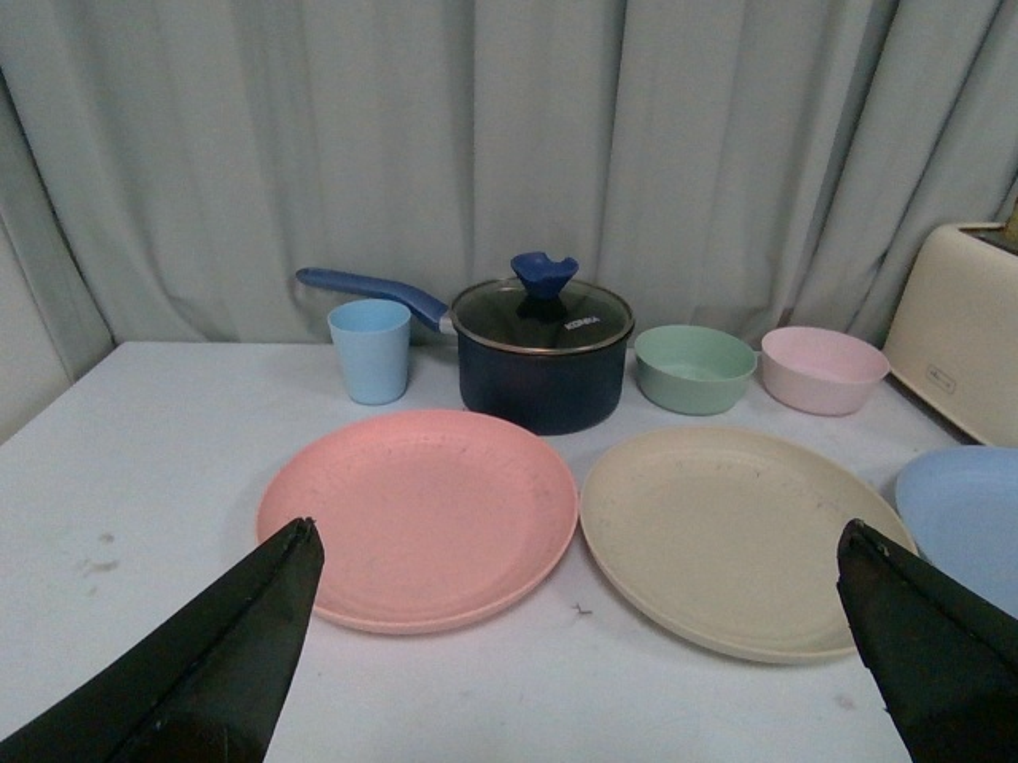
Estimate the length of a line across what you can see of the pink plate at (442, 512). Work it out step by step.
Actual span: about 22.1 cm
Opposite edges: (258, 522), (576, 522)
Apparent span = 576 - 258 = 318 px
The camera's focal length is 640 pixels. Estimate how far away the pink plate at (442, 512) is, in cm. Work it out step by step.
Depth = focal length * actual span / apparent span = 640 * 22.1 / 318 = 44.5 cm
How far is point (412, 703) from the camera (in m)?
0.350
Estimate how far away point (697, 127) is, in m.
0.567
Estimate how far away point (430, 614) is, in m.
0.394
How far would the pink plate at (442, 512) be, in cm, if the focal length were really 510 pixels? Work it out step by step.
Depth = focal length * actual span / apparent span = 510 * 22.1 / 318 = 35.4 cm
